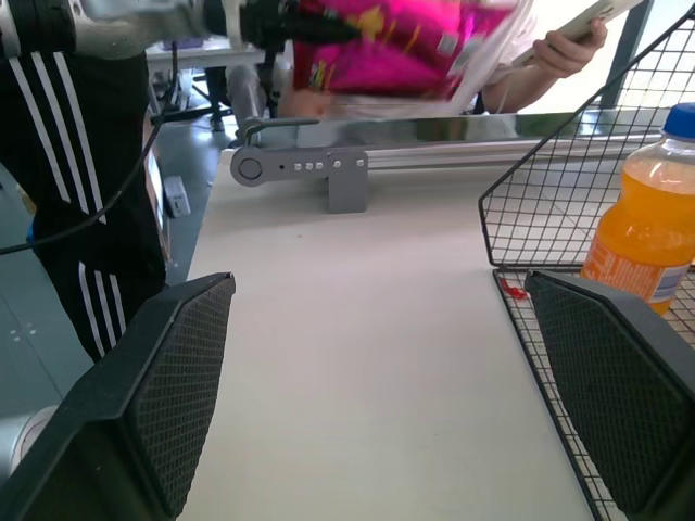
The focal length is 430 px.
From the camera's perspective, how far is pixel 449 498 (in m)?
0.21

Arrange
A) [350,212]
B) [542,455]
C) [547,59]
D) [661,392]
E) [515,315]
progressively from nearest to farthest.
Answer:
[661,392], [542,455], [515,315], [350,212], [547,59]

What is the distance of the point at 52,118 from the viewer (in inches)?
21.46

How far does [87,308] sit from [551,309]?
0.83 metres

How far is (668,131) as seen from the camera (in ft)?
0.82

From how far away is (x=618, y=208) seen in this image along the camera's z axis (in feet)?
0.93

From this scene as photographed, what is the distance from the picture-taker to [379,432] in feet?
0.81

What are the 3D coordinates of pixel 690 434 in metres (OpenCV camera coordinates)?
(0.046, 0.023, 0.056)

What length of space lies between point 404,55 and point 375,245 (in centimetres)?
43.3

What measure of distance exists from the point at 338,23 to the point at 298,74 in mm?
300

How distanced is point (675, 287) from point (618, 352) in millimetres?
275

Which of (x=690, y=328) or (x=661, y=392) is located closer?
(x=661, y=392)

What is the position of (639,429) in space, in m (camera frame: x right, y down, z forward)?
(0.045, 0.026, 0.064)

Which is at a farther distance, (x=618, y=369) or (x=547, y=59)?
(x=547, y=59)

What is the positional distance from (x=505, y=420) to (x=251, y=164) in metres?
0.32

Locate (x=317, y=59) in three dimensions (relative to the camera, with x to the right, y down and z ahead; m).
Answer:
(-0.040, -0.330, 0.699)

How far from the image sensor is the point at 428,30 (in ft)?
2.17

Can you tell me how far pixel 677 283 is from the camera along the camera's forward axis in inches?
10.97

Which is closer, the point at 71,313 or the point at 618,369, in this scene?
the point at 618,369

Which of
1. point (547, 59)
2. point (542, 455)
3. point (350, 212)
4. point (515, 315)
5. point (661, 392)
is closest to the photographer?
point (661, 392)

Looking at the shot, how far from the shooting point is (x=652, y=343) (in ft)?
0.21

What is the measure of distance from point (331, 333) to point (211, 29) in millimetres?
318

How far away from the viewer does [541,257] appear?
38.0 centimetres
